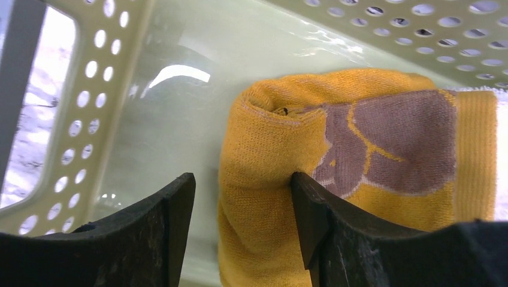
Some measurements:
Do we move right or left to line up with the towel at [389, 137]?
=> right
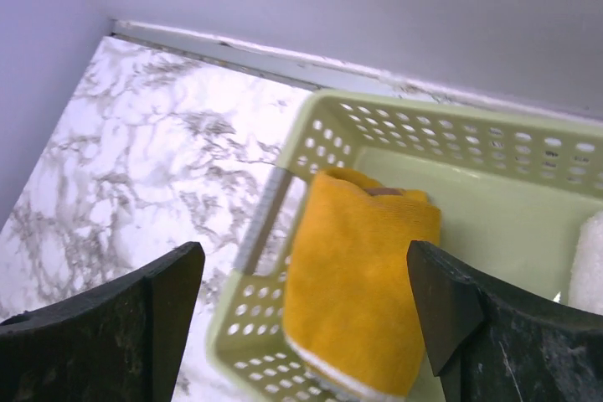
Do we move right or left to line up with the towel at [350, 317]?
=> right
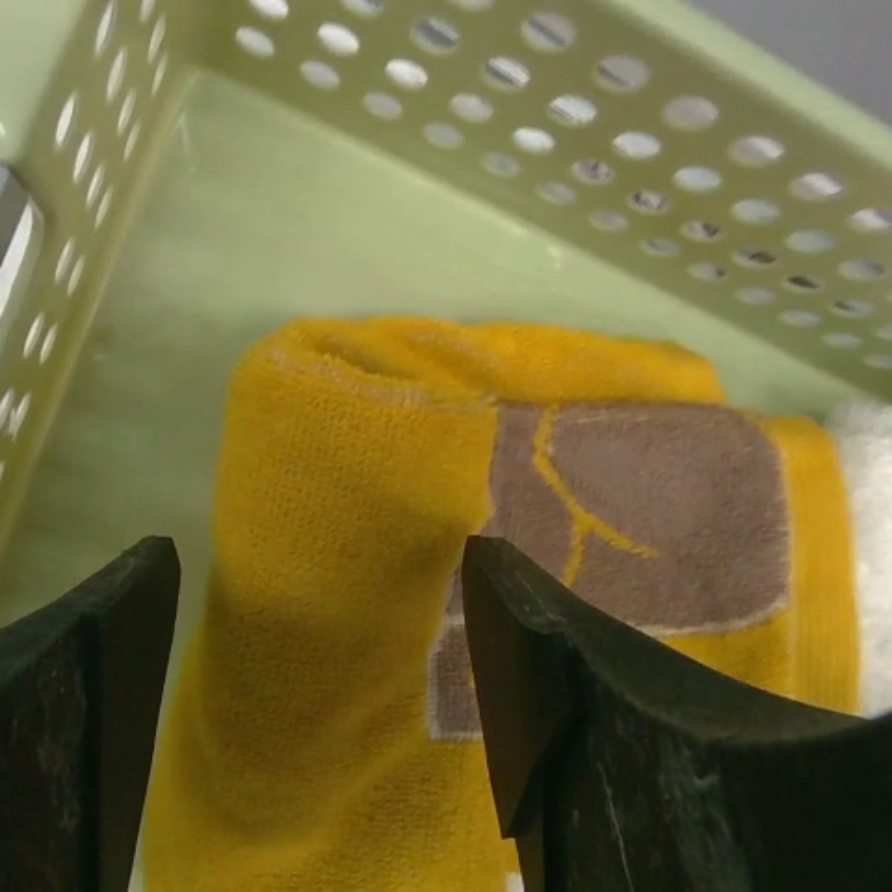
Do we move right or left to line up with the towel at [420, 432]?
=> right
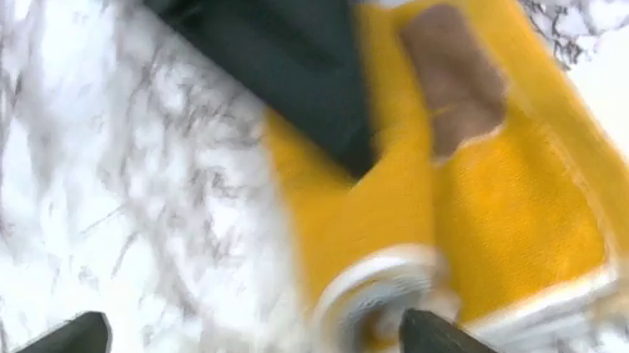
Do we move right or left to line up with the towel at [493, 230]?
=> right
